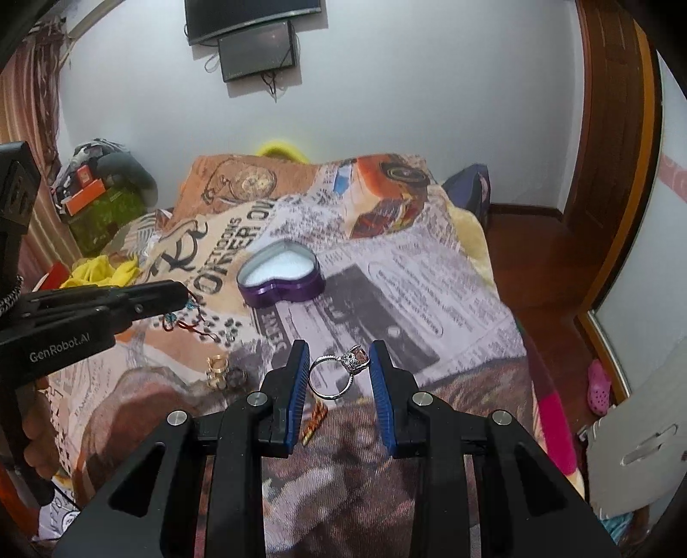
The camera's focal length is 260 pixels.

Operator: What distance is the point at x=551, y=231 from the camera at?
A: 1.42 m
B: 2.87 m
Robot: A
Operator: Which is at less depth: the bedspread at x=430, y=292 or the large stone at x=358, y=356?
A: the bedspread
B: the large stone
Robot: B
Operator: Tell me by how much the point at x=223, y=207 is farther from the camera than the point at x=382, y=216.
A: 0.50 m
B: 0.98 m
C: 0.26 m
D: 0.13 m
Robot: D
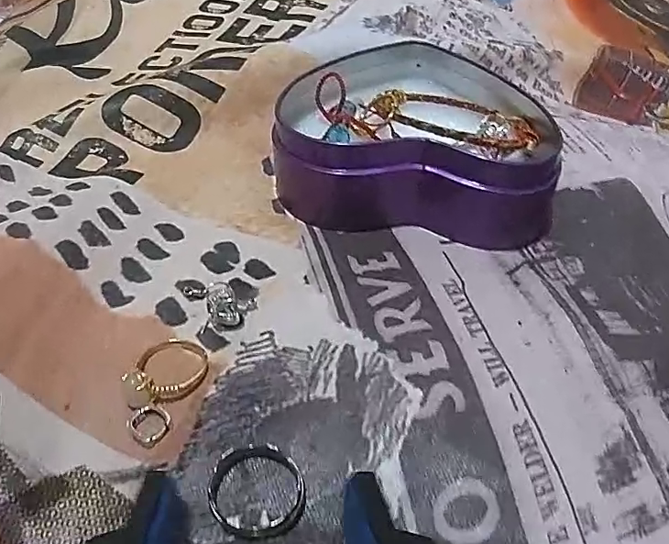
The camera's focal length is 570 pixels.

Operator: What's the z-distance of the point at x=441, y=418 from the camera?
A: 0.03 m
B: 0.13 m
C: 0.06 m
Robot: B
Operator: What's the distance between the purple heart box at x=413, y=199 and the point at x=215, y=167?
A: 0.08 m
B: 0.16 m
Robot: A
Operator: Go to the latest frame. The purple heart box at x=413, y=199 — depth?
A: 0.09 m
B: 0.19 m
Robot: B
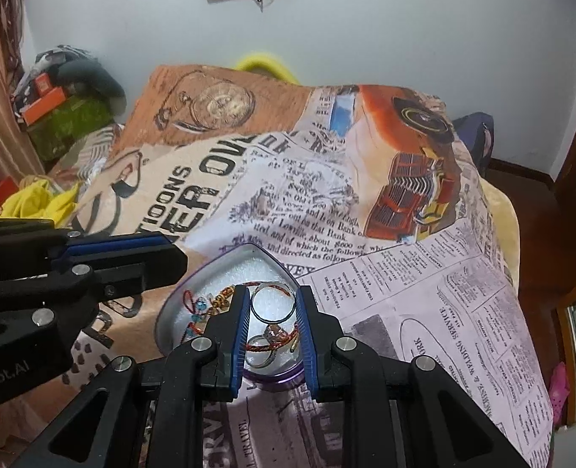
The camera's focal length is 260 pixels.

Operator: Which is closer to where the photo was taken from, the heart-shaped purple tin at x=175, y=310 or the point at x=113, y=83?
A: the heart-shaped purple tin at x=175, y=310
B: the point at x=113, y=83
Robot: A
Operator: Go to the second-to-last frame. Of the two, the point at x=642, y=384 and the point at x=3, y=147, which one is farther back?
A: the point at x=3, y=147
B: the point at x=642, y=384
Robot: A
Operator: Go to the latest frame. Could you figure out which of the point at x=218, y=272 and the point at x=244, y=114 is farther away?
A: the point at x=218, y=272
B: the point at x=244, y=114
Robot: B
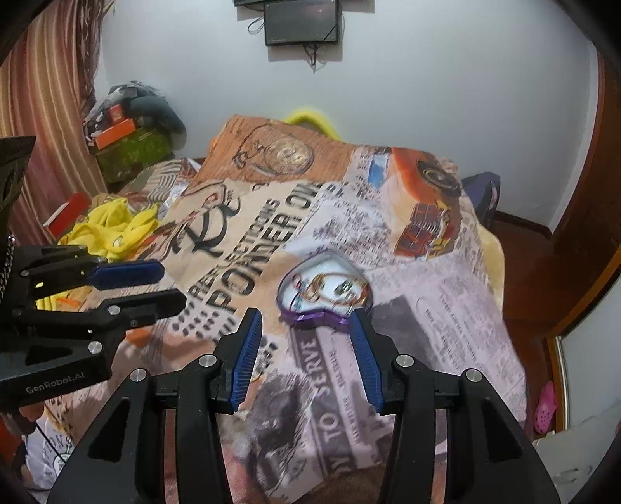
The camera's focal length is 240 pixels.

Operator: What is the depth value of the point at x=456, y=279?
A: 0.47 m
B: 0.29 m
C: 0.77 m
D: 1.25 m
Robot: B
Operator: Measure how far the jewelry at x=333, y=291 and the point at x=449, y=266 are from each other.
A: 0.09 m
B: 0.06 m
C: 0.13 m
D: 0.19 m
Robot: D
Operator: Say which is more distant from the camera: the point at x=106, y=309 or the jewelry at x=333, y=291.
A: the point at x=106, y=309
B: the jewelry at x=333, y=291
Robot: B
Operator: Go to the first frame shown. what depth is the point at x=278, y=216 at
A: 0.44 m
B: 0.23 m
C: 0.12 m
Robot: A
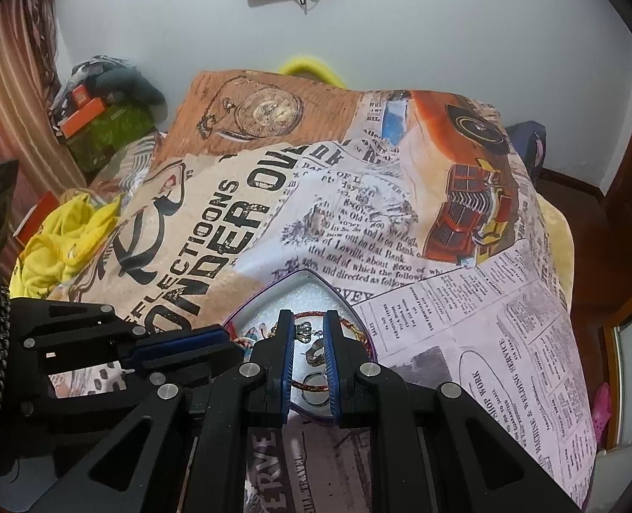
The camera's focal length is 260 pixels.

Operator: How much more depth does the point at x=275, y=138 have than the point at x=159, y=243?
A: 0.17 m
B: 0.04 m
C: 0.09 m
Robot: A
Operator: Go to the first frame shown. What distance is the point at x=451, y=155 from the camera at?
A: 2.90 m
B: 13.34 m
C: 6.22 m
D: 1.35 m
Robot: D
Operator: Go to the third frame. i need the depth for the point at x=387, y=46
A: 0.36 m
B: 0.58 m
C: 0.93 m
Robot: C
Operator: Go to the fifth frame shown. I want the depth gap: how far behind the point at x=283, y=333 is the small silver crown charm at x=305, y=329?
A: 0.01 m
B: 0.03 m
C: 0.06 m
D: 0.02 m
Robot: C
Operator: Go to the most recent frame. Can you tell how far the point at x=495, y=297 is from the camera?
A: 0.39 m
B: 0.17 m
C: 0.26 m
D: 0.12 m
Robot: B
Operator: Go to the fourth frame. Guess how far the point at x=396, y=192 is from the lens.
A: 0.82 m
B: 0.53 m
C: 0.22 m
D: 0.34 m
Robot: B
